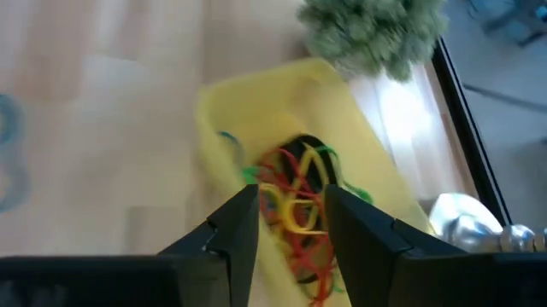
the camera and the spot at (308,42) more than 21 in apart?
no
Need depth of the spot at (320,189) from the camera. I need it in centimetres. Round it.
23 cm
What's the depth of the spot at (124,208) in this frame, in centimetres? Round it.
20 cm
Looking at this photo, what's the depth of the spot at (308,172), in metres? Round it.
0.23 m
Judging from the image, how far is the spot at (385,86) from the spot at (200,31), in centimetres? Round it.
24 cm
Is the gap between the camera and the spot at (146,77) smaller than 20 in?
yes
